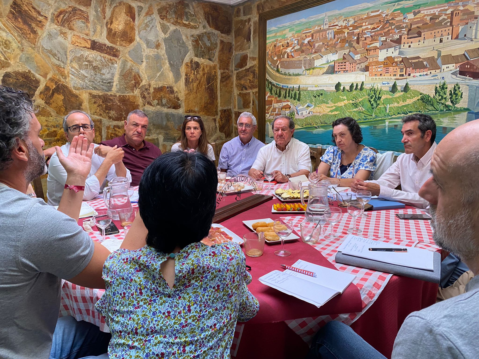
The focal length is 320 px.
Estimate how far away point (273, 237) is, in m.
1.532
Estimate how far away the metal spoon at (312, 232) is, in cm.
154.0
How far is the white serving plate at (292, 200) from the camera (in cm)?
227.5
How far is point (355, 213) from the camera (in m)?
1.756
